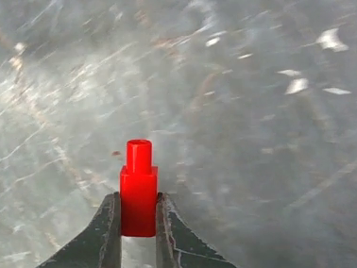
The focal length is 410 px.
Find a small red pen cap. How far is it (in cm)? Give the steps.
Pixel: (138, 188)
Endpoints: (139, 140), (139, 236)
Size in the image = 236 - 140 = 96 px
Actual size ~ 3.4 cm
Depth = focal length * actual size / size in the image = 410 * 3.4 / 96 = 14.5 cm
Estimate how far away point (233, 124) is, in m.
0.183
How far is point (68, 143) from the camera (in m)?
0.189
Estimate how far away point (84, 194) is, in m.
0.188
